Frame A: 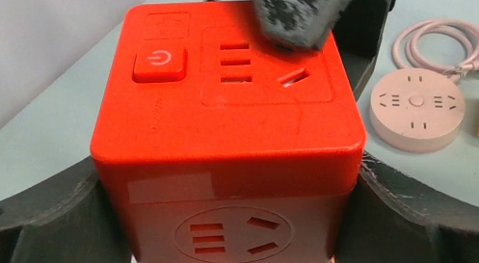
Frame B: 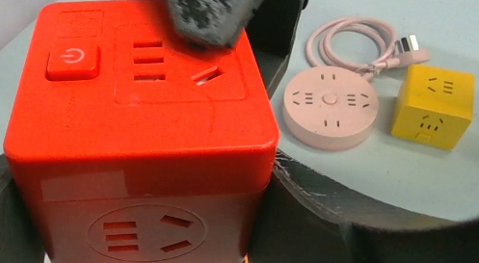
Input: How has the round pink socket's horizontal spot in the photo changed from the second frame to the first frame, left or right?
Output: right
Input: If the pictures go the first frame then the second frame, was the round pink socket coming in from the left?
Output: no
